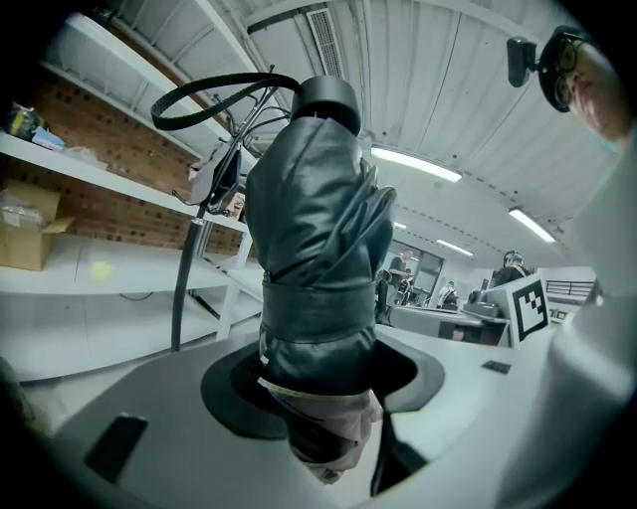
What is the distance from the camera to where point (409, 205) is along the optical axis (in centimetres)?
336.8

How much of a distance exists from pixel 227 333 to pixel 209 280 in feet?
1.21

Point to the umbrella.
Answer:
(314, 268)

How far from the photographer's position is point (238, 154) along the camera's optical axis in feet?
1.75

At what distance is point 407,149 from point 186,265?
273.8 centimetres

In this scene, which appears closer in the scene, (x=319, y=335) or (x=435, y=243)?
(x=319, y=335)

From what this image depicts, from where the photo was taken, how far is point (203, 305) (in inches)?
48.65

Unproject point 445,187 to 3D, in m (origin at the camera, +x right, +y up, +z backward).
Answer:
(2.255, 1.209, -2.124)

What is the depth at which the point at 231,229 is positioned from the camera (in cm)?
162.5

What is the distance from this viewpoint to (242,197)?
3.072 ft

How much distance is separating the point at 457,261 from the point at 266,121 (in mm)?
6060

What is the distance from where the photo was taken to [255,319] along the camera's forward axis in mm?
1555

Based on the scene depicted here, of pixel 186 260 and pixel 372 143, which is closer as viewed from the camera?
pixel 186 260

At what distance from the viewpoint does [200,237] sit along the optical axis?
3.916 ft

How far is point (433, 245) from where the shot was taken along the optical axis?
4297 millimetres

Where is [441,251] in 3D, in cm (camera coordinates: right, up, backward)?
(403.2, 9.9, -423.3)

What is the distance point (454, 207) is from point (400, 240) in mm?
2199

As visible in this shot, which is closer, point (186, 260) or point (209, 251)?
point (186, 260)
